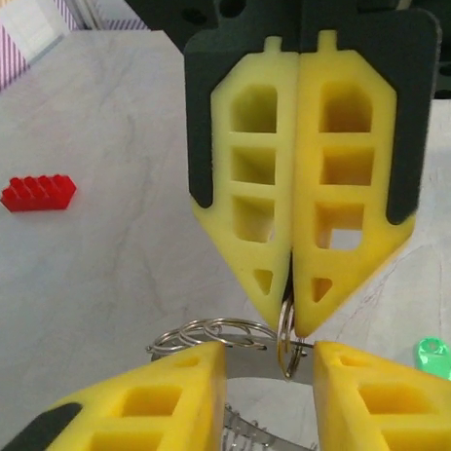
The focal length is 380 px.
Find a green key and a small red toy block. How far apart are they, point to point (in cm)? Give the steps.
Green key: at (432, 354), depth ~ 25.0 cm
Small red toy block: at (30, 193), depth ~ 38.7 cm
Gap across the image ~ 36.9 cm
Depth gap = 38.7 - 25.0 = 13.7 cm
Distance = sqrt(gap across the image**2 + depth gap**2) = sqrt(36.9**2 + 13.7**2) = 39.4 cm
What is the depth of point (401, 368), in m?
0.07
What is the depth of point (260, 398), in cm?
25.0
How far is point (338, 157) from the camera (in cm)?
8.0
